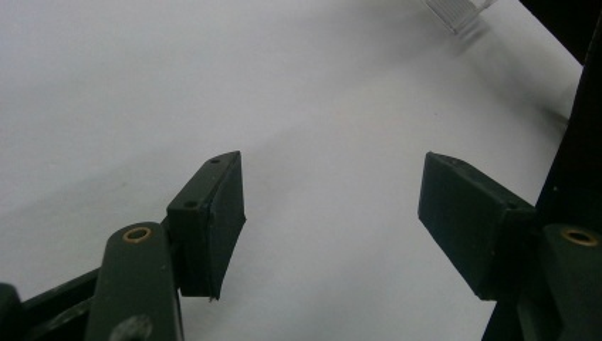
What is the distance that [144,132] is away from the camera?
150 mm

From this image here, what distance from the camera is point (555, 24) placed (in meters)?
0.456

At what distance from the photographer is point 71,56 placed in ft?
0.493

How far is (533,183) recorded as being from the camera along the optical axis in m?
0.275

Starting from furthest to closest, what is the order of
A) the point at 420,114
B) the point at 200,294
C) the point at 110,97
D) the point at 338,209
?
the point at 420,114 → the point at 338,209 → the point at 110,97 → the point at 200,294

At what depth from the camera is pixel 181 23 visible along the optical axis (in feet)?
0.611

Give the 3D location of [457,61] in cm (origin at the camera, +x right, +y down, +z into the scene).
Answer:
(15.7, -10.9, 30.7)

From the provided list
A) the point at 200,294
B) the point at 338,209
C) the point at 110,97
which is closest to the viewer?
the point at 200,294

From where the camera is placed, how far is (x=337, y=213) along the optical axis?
176 mm

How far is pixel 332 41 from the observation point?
0.238 meters

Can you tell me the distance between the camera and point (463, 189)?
0.087 m

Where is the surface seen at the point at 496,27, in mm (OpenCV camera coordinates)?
(244, -179, 382)

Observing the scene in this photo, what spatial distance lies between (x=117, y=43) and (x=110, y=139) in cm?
5.9

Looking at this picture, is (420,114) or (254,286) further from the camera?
(420,114)

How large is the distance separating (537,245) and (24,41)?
21.3 cm

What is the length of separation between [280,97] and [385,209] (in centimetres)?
9.6

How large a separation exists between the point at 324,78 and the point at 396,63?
0.083m

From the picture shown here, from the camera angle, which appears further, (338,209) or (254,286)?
(338,209)

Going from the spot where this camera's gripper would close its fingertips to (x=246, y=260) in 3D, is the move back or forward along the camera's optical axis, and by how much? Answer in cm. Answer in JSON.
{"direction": "forward", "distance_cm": 3.3}

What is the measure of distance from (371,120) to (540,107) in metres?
0.255

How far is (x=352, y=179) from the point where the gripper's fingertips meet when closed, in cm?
8.2

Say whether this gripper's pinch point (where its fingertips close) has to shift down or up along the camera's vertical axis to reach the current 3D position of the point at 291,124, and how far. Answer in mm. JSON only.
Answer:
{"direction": "up", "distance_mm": 30}

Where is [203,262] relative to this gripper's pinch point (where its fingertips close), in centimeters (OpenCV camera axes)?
(-3.3, 2.0, -3.9)

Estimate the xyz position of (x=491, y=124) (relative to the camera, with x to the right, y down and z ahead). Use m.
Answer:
(0.179, -0.043, 0.287)

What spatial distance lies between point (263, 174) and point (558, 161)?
0.314 meters

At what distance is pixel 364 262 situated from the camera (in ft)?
0.560

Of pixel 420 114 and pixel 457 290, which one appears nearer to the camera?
pixel 457 290
